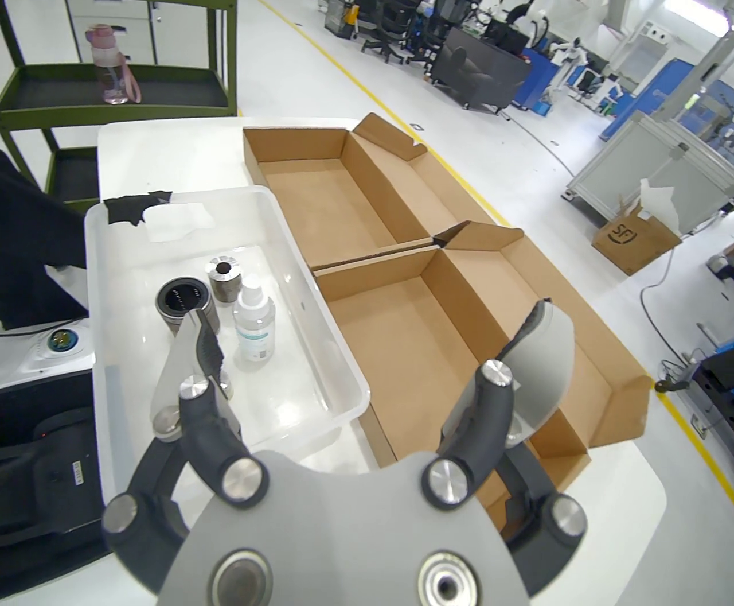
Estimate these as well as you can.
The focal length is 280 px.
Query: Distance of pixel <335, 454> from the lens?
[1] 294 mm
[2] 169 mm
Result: 1
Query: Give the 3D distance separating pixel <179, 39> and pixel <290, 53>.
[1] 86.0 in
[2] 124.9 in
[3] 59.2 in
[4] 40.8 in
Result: 3
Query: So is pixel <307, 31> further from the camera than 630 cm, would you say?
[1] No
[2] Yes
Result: 1
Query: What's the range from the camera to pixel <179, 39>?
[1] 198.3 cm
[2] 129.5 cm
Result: 2
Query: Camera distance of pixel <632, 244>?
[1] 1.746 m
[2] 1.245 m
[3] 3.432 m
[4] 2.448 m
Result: 1
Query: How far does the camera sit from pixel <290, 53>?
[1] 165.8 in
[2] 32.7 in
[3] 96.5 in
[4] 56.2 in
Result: 3
